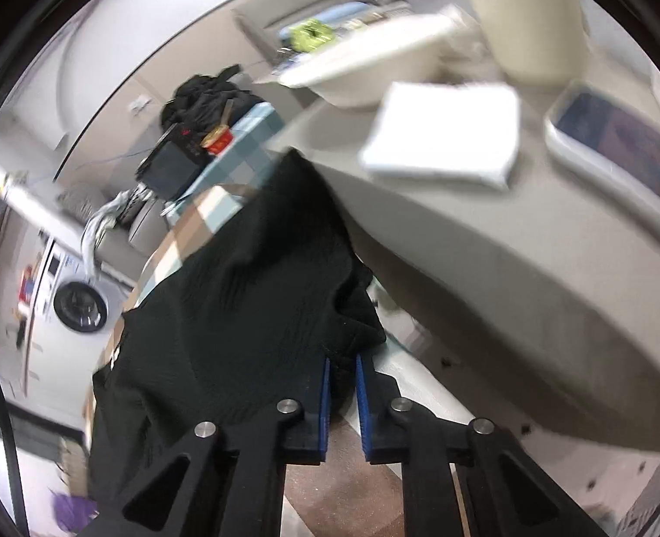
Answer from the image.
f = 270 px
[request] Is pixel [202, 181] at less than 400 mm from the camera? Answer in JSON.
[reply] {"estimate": false}
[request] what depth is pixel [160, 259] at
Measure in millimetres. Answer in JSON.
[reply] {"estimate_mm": 420}
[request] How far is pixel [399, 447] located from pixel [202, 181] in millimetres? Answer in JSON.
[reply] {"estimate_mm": 1013}
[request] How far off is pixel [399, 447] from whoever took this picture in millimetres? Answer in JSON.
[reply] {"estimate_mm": 60}
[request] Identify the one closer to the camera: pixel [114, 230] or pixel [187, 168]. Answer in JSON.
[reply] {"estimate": "pixel [187, 168]"}
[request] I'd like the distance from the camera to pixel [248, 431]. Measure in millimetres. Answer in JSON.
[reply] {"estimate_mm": 64}
